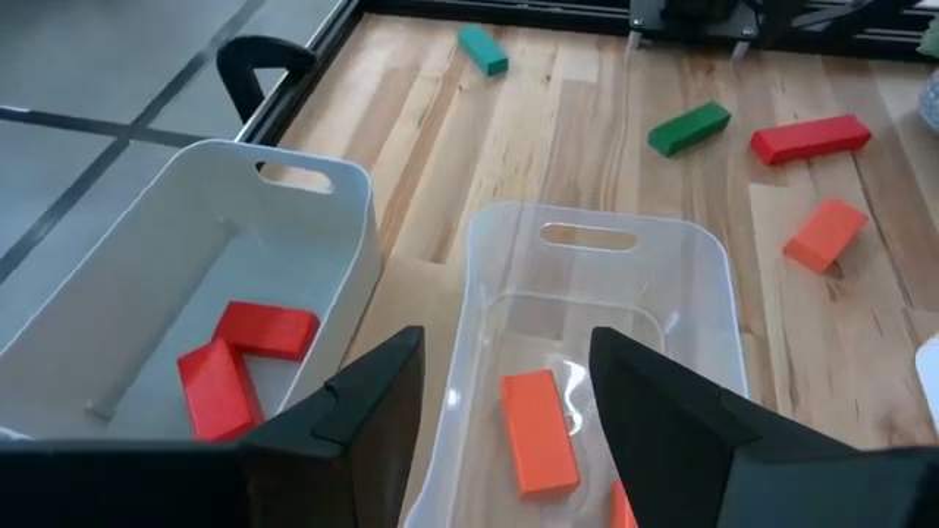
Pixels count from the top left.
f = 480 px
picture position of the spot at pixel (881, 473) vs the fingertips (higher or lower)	Lower.
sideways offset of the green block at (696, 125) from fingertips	Right 18.2 centimeters.
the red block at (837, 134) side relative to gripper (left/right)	Right.
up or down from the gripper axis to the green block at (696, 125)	Up.
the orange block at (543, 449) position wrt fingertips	Right 2.5 centimeters, then down 11.4 centimeters, then forward 9.9 centimeters.
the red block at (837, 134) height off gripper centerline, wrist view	Up 2.7 centimeters.
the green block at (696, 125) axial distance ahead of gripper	33.0 centimeters.
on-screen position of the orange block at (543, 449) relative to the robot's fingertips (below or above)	Below.
